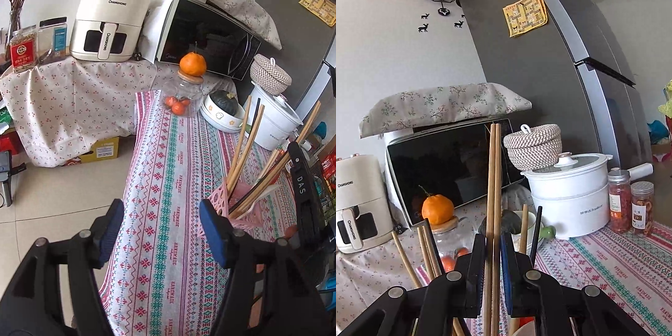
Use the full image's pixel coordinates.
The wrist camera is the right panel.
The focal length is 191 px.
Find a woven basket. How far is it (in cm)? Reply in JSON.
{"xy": [532, 149], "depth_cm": 47.2}
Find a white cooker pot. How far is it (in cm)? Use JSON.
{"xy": [570, 195], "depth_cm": 40.0}
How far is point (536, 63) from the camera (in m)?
0.660
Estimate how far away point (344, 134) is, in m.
0.611
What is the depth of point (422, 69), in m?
0.779
